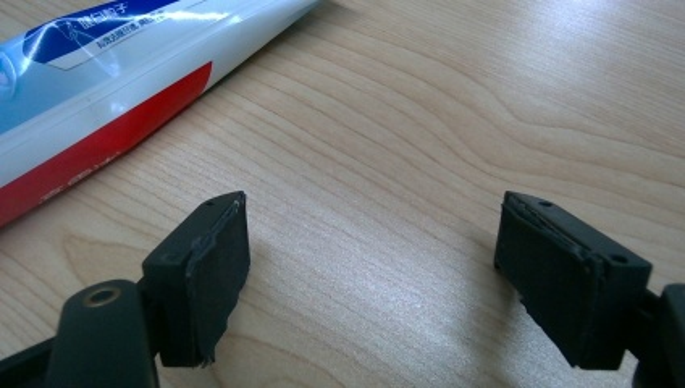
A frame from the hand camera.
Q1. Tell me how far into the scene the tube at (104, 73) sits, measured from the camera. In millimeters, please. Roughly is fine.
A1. 110 mm.

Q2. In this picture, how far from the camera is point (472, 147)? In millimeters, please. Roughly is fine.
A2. 126 mm.

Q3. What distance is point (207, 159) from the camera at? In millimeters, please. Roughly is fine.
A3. 125 mm.

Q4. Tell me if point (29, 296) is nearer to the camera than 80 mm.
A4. No.

